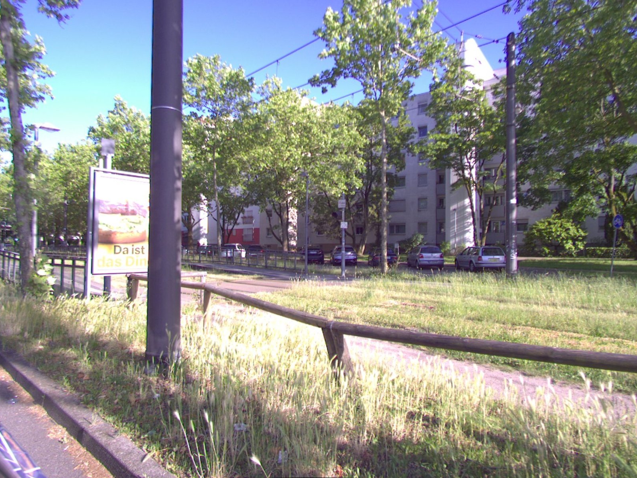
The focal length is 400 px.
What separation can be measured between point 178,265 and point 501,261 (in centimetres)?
2050

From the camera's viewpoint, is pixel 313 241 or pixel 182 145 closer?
pixel 182 145

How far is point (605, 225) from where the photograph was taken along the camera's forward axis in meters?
33.6

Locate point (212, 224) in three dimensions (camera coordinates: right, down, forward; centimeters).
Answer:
(-1744, -232, 6524)

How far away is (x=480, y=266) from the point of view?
69.7 feet

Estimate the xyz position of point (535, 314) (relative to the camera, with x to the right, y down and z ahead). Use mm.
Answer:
(4113, 1394, 7589)

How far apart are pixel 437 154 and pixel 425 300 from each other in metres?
24.7

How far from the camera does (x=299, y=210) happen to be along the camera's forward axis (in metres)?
46.3

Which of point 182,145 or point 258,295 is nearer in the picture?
point 182,145

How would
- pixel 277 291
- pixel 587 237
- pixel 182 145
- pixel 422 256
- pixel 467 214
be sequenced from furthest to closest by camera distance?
pixel 467 214
pixel 587 237
pixel 422 256
pixel 277 291
pixel 182 145

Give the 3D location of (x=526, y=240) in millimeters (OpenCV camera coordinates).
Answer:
(18690, 132, 35890)

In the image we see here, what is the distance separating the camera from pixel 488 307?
7934mm

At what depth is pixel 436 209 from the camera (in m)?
45.7

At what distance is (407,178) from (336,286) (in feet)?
121

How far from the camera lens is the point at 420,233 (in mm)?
46842

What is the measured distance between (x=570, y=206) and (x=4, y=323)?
35298 millimetres

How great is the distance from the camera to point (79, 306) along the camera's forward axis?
7.20 m

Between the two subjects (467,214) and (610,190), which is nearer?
(610,190)

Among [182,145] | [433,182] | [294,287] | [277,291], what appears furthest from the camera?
[433,182]

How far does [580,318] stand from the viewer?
6931mm

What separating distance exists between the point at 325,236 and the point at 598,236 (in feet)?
99.9

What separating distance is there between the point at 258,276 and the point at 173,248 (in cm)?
1369

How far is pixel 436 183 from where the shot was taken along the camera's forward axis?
45.7 m
